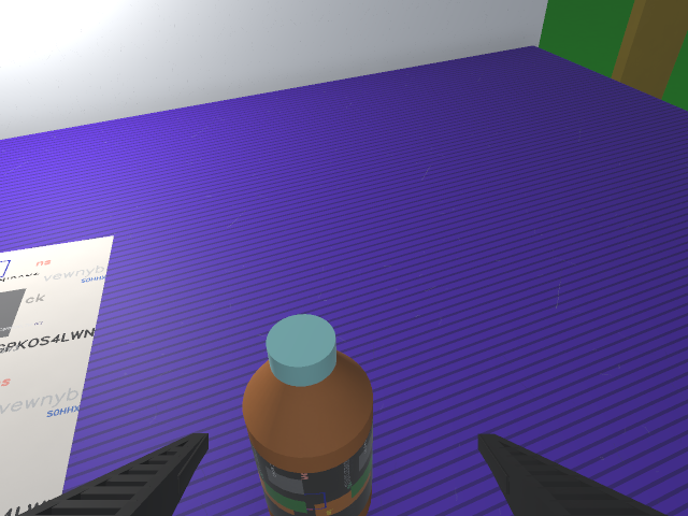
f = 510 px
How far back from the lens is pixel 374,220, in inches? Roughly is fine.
I'd say 20 inches.

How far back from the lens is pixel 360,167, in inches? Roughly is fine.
I'd say 24 inches.

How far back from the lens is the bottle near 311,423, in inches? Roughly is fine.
I'd say 9 inches.

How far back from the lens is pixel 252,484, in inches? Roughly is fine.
I'd say 12 inches.

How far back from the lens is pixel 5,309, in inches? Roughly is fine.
I'd say 17 inches.

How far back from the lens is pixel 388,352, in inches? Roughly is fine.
I'd say 15 inches.

